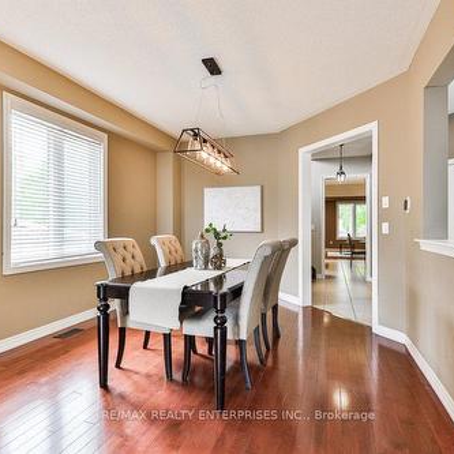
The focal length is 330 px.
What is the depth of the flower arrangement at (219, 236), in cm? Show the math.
Edge pixels: (205, 225), (223, 246)
True size ≈ 24.8 cm
Size in the image = √((223 − 205)² + (246 − 225)²) = 28 px
Depth = focal length × true size / size in the image = 330 × 24.8 / 28 = 292.3 cm
